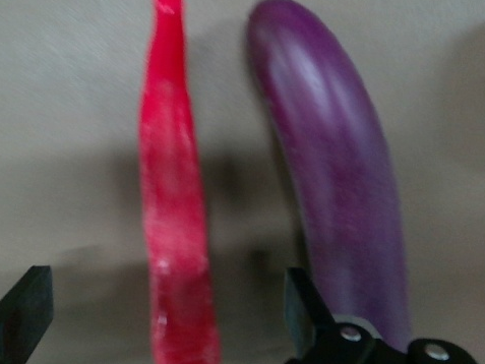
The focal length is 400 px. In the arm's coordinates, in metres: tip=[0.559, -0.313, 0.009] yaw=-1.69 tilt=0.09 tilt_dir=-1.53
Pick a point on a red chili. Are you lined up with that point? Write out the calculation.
Red chili: at (183, 318)
Where the gripper would land: (169, 276)
Gap right in the picture ≈ 0.006 m
Gap up in the picture ≈ -0.016 m
Picture right, in the arm's axes = (cos(yaw), sin(yaw)) = (cos(-1.69), sin(-1.69)) = (-0.119, -0.993)
Picture up, in the arm's axes = (-sin(yaw), cos(yaw)) = (0.993, -0.119)
Move = gap right · picture right + gap up · picture up = 0.006 · (-0.119, -0.993) + (-0.016) · (0.993, -0.119) = (-0.017, -0.004) m
Goal = tip + move = (0.559, -0.313) + (-0.017, -0.004) = (0.542, -0.317) m
Distance to move = √((-0.017)² + (-0.004)²) = 0.017 m
Lined up (within 0.02 m)? 0.017 < 0.02, so yes
